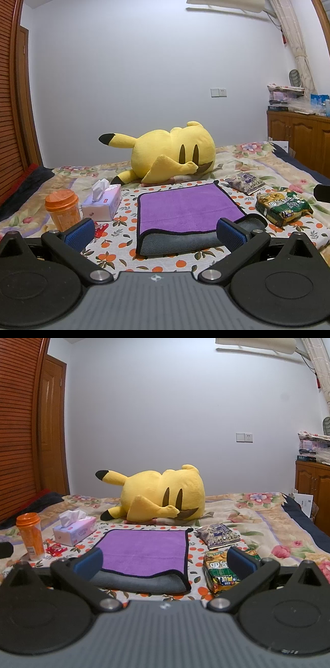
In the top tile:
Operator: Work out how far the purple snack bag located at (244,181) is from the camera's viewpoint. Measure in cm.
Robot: 62.7
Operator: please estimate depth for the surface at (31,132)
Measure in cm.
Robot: 161.3
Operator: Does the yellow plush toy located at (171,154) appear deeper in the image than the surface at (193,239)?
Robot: yes
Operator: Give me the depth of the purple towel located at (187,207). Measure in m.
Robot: 0.552
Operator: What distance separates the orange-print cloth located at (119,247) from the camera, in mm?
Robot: 395
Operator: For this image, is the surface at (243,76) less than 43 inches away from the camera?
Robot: no
